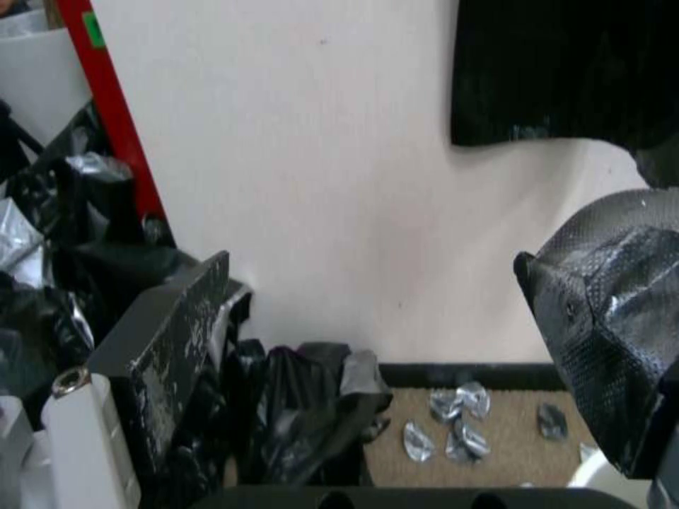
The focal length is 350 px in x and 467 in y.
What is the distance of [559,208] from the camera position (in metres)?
0.47

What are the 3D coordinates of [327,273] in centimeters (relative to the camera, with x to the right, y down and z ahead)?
(-2.1, 1.9, 56.8)

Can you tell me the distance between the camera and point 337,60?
1.339 ft

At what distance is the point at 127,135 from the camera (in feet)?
2.05

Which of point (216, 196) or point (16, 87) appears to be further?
point (16, 87)

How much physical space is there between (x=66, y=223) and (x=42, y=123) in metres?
0.20

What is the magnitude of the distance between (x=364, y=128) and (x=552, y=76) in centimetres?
21.4

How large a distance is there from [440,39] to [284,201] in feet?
0.85

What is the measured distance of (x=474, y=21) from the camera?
36.3 cm

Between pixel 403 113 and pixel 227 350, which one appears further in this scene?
pixel 227 350

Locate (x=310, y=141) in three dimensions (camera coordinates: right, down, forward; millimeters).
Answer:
(-40, -117, 461)

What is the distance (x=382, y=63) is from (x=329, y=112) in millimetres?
80

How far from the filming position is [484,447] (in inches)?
23.33

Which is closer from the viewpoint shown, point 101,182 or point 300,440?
point 300,440

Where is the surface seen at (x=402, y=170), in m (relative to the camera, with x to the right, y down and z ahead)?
(0.084, -0.089, 0.467)

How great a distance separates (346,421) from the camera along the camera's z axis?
1.580 ft

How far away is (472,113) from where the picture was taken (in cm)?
41.1

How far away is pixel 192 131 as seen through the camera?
471 mm

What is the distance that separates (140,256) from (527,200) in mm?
564

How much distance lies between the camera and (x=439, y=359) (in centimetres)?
64.1

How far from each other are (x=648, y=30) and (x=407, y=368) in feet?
1.61
